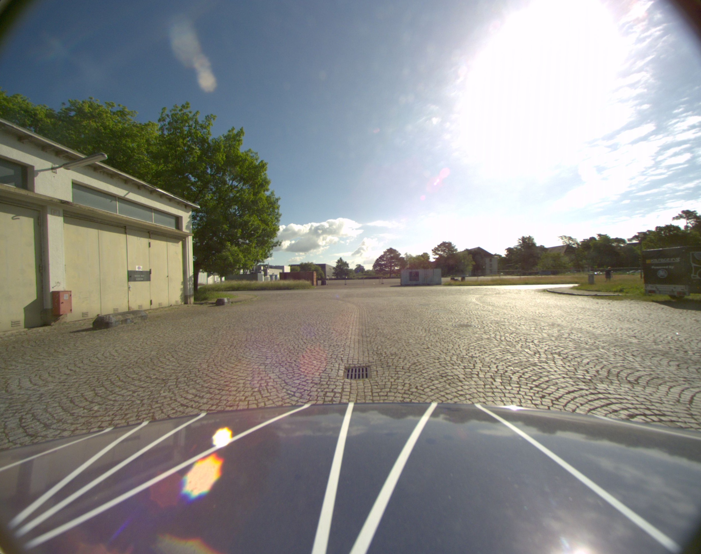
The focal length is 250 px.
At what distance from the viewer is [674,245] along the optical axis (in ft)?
176

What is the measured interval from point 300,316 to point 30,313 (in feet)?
25.9

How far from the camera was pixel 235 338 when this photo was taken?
669 centimetres

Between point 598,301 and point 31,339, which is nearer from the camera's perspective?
point 31,339

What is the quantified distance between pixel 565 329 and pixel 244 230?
17972mm

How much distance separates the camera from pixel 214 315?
35.0 ft

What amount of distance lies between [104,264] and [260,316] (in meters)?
6.06

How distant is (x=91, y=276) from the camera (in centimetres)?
893

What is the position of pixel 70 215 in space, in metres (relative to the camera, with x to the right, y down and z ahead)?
(-9.37, -2.14, 8.21)

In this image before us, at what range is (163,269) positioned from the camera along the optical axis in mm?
12148

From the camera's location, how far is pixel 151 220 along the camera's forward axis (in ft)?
37.9

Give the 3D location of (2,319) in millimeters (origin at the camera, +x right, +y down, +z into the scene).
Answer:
(-9512, 1087, 6707)

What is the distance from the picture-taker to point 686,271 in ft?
33.0

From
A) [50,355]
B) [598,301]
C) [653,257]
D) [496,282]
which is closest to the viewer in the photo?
[50,355]

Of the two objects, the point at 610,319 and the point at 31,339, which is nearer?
the point at 31,339

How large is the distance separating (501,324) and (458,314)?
2.11m

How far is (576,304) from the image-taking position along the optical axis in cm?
1192

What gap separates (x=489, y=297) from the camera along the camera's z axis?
16.3m

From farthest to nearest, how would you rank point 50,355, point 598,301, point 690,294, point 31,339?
point 598,301 > point 690,294 > point 31,339 > point 50,355

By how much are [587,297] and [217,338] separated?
1943 cm

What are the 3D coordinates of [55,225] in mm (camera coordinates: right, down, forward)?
(-9376, -1706, 7788)

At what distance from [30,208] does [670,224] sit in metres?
95.9

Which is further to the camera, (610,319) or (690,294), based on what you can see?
(690,294)
